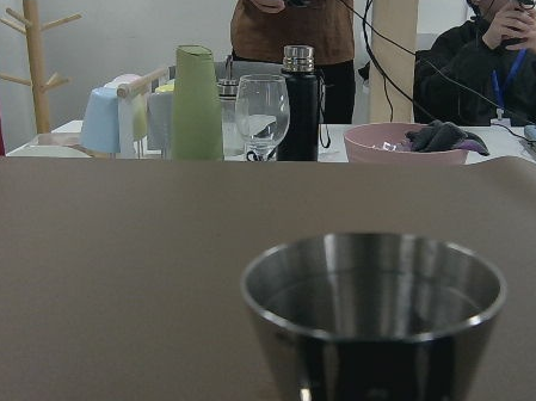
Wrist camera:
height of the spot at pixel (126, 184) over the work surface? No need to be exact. Its height is 0 mm.
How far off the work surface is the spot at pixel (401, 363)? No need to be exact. It's 96 mm up.
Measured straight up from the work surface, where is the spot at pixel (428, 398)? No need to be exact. It's 81 mm up.
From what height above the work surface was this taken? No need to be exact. It's 204 mm up.
